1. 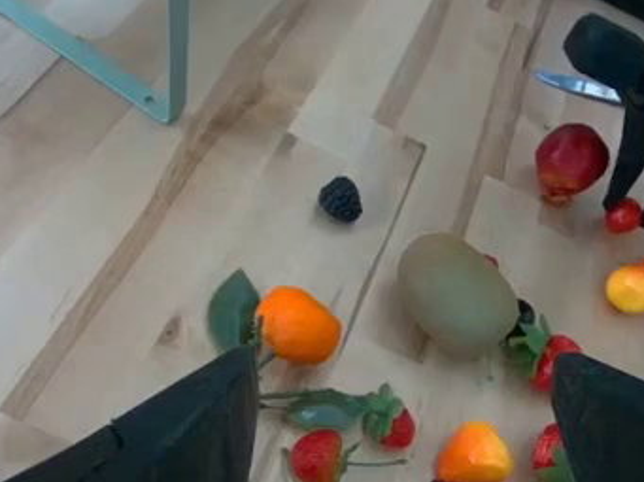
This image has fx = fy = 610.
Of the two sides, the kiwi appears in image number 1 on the right.
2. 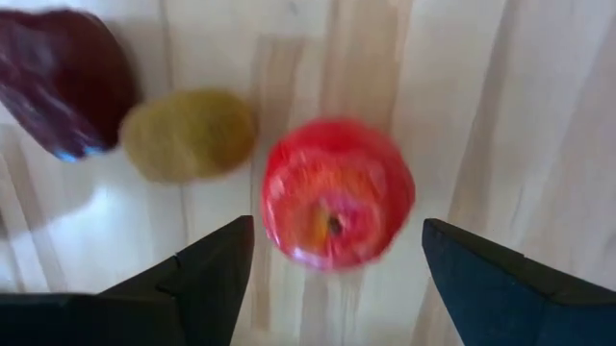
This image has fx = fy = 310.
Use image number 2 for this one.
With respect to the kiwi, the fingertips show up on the right side of the frame.
